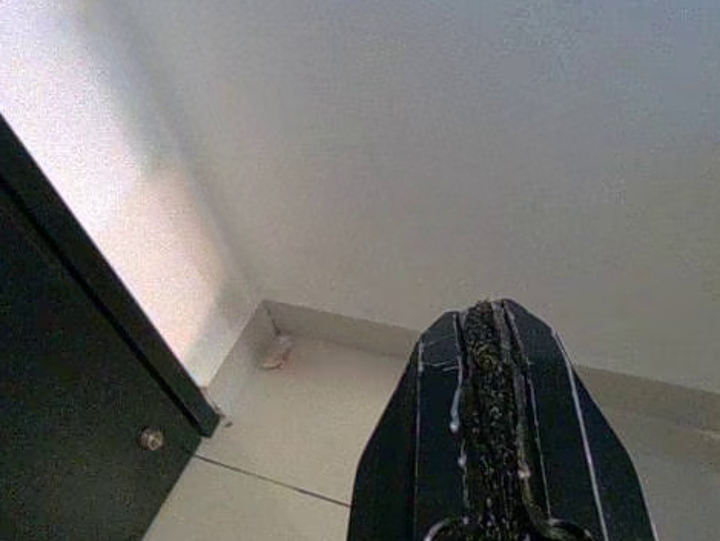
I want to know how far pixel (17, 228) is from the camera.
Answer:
67.2 cm
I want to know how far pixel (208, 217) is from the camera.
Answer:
90.6 cm
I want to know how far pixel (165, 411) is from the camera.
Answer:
90.9 cm
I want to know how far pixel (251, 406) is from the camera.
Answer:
103.8 cm
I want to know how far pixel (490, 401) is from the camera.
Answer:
7.7 cm
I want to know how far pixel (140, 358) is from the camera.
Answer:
85.7 cm
